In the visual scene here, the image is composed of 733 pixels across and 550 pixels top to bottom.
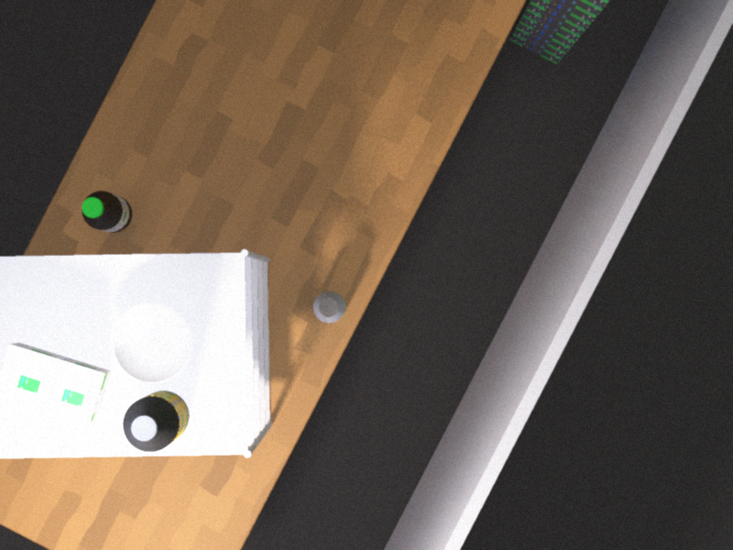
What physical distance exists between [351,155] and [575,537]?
3.898 ft

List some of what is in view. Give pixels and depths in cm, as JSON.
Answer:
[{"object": "bottle", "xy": [329, 306], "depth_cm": 279.7}]

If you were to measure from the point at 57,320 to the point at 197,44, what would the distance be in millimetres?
712

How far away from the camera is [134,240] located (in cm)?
294.6

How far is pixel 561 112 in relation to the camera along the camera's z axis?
12.376 ft

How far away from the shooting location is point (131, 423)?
7.296 ft

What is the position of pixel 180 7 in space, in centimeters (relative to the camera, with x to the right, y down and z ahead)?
(-29.9, -43.1, 295.0)

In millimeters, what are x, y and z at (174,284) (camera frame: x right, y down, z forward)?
(-252, 13, 2399)

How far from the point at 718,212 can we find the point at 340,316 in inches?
48.11

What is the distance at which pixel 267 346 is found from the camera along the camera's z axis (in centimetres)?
293.6

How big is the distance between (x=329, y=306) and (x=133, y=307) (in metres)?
0.49

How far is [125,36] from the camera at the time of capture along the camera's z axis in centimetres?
377.5

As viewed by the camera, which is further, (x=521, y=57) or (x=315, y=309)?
(x=521, y=57)

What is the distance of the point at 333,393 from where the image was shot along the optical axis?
12.361ft

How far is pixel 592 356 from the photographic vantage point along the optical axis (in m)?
3.77

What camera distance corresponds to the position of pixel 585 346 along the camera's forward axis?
148.33 inches

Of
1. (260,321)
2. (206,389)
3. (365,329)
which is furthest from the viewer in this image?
(365,329)

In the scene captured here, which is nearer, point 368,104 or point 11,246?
point 368,104
